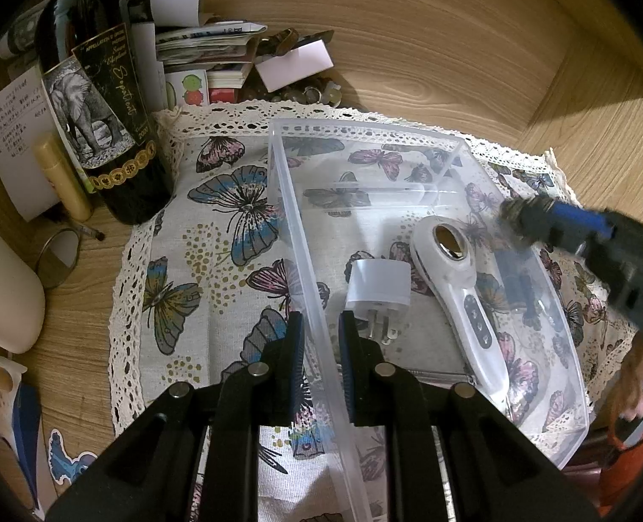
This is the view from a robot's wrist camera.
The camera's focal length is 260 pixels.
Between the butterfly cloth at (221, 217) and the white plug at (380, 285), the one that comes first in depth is the white plug.
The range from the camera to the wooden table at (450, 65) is 10.3in.
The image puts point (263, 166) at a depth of 8.7in.
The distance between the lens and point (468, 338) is 6.1in.
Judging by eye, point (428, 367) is 6.2in from the camera.
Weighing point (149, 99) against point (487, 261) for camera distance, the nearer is point (149, 99).
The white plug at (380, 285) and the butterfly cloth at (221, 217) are 5.1in apart.
